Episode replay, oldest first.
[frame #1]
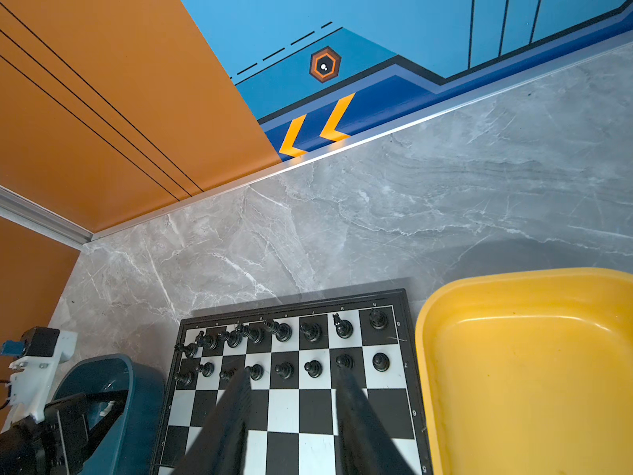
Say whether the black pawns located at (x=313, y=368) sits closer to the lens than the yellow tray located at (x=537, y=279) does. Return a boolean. false
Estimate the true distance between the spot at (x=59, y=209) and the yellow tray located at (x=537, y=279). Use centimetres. 89.4
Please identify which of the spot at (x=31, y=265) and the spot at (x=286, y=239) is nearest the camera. spot at (x=286, y=239)
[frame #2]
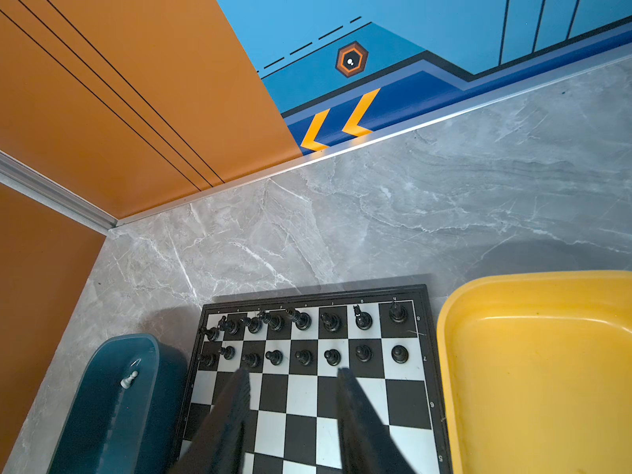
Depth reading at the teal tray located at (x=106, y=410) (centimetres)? 39.1
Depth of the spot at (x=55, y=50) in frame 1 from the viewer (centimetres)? 33.1
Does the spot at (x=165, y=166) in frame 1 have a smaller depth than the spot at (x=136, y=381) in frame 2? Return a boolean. false
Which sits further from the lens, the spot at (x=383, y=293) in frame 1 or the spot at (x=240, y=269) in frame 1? spot at (x=240, y=269) in frame 1
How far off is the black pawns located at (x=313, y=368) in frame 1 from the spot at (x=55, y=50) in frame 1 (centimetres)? 51.8
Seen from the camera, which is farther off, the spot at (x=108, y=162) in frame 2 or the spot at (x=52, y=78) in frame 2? spot at (x=108, y=162) in frame 2
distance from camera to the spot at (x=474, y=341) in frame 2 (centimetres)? 27.2
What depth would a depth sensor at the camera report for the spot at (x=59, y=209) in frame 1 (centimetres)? 59.9
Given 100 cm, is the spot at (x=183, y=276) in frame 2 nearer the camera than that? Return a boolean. true
